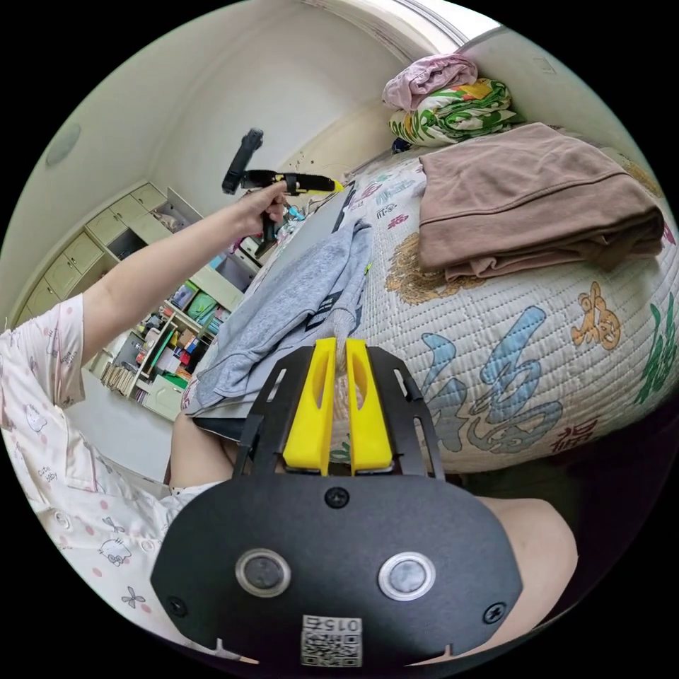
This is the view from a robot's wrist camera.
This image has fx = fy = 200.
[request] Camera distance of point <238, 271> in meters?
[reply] The camera is 3.93 m from point <238, 271>.
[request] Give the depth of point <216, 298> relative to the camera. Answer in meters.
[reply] 3.29 m.
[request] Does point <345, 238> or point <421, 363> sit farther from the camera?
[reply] Point <345, 238>, it's more distant.
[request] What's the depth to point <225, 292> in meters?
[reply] Somewhere near 3.45 m.
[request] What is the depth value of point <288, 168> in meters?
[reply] Close to 2.22 m.
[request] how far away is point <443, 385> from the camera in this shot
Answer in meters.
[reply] It's about 0.21 m away.
